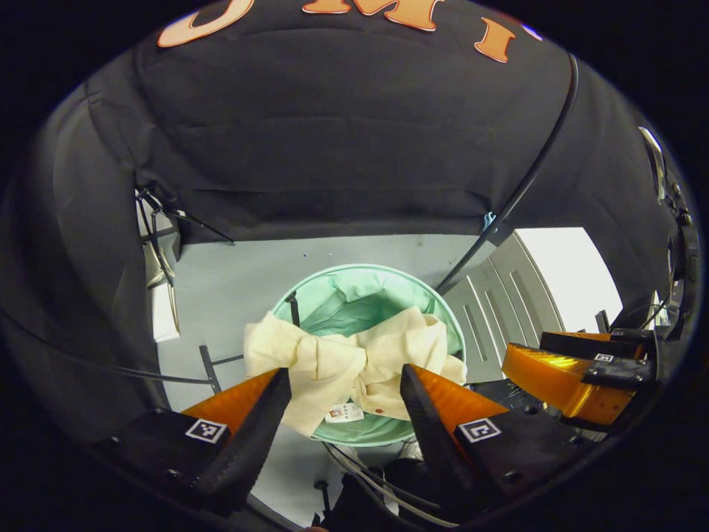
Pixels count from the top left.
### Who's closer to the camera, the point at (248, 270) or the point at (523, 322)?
That's the point at (523, 322).

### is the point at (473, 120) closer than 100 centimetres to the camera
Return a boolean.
True

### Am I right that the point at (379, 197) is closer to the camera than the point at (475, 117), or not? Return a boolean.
False

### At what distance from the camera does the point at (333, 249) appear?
It's about 101.7 centimetres away.

